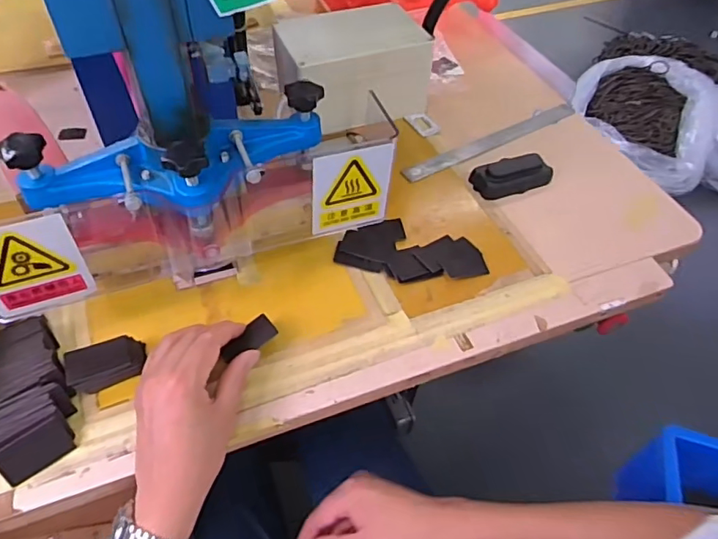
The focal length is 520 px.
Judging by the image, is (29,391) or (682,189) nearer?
(29,391)

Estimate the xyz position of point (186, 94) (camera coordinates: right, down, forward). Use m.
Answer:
(-0.140, -0.142, 0.420)

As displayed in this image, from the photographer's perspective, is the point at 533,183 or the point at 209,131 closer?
the point at 209,131

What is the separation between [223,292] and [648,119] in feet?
6.523

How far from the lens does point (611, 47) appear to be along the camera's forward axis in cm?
236.0

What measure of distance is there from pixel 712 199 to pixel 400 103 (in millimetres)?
1827

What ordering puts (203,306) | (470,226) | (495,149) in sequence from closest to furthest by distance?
1. (203,306)
2. (470,226)
3. (495,149)

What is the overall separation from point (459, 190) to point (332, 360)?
0.996 feet

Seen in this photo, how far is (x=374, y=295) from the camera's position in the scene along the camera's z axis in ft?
1.863

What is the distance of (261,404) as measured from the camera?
48.4 centimetres

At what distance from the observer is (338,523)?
518mm

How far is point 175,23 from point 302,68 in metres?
0.182

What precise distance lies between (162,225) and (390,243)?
0.269 meters

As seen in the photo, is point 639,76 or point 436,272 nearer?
point 436,272

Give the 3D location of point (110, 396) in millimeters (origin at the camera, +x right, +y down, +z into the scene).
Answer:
(-227, 116, 473)

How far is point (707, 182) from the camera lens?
74.89 inches

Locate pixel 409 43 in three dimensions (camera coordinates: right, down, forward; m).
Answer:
(0.055, -0.243, 0.562)

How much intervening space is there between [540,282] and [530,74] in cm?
45.2

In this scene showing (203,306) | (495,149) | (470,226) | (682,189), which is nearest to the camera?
(203,306)

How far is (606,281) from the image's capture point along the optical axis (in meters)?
0.604

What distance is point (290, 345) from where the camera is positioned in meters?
0.522

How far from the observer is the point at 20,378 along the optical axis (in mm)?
447

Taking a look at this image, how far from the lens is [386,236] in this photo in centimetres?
62.5
